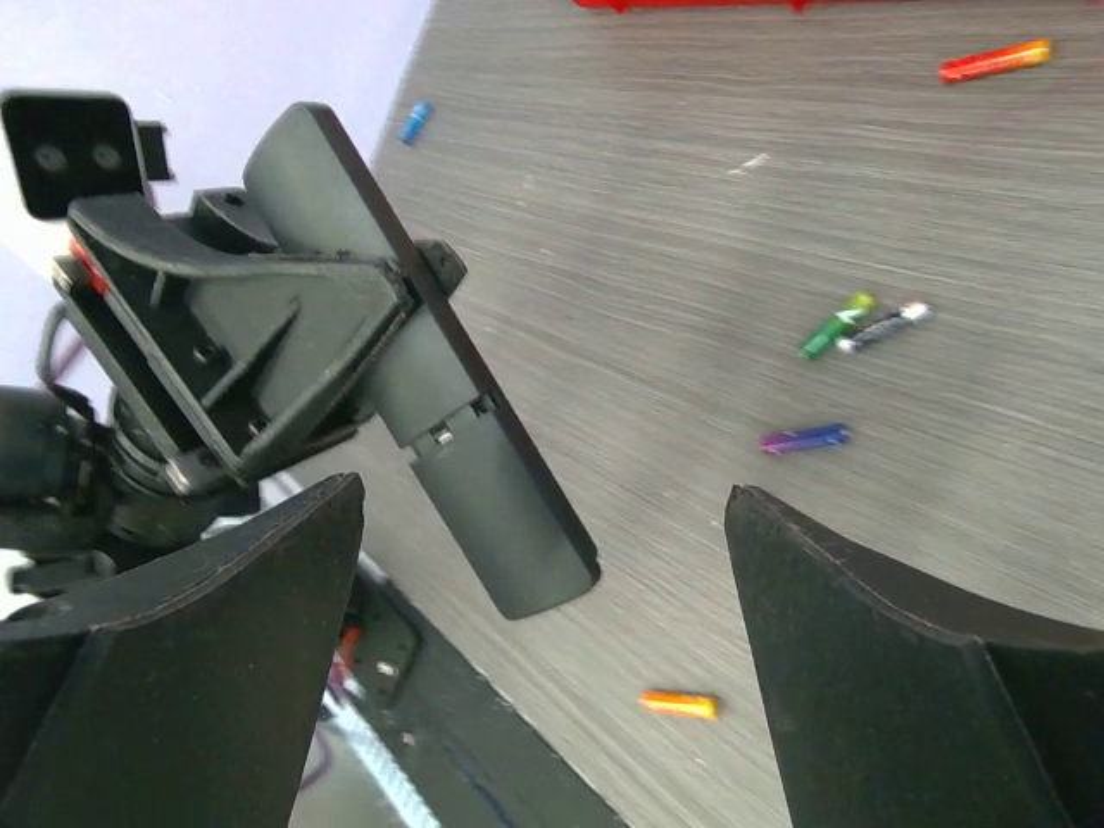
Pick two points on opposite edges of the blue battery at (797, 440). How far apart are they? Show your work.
Physical size ≈ 4.5 cm
Opposite edges: (759, 446), (849, 432)
Size in pixels = sqrt((849 - 759)^2 + (446 - 432)^2) = 91 px
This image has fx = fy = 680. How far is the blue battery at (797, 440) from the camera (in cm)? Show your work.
Depth = focal length * physical size / size in pixels = 680 * 4.5 / 91 = 33.6 cm
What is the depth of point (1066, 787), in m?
0.056
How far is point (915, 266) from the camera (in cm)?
33.0
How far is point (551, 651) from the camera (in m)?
0.427
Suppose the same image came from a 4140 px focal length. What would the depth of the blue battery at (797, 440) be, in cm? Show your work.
Depth = focal length * physical size / size in pixels = 4140 * 4.5 / 91 = 204.7 cm
